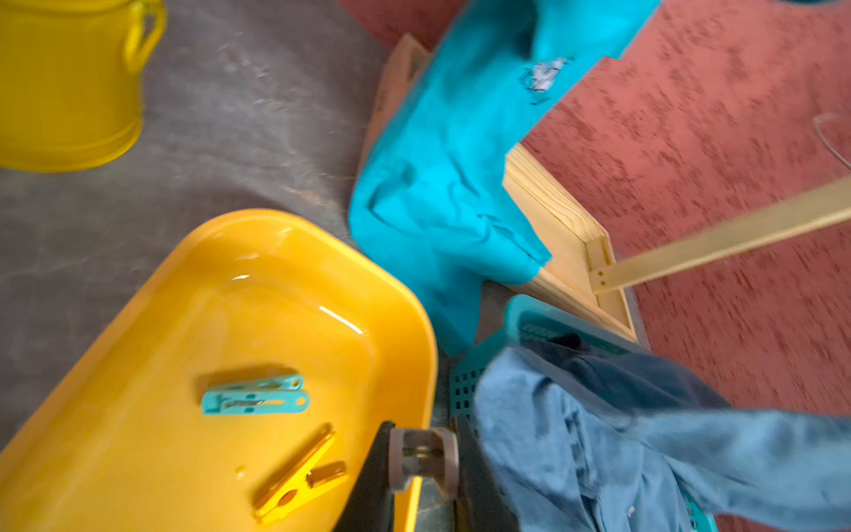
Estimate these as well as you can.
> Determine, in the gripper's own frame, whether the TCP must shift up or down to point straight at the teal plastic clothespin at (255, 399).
For pointing at the teal plastic clothespin at (255, 399), the required vertical shift in the gripper's frame is down.
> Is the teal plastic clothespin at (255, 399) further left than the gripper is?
Yes.
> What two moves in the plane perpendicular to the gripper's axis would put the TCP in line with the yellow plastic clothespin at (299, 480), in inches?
Aligning the claw with the yellow plastic clothespin at (299, 480) in the gripper frame takes 3 in to the left and 4 in down.
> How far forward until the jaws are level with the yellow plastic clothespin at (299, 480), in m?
The yellow plastic clothespin at (299, 480): 0.04 m.
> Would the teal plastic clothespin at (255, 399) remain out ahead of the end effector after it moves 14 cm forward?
No.
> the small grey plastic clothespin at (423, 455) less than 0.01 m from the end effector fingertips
No.
